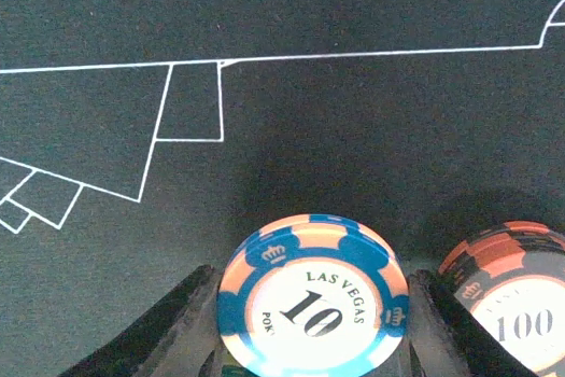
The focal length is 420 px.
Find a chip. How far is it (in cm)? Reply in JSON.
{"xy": [314, 298], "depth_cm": 8.5}
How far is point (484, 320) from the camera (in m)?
0.096
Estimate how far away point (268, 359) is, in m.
0.089
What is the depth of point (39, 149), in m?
0.096
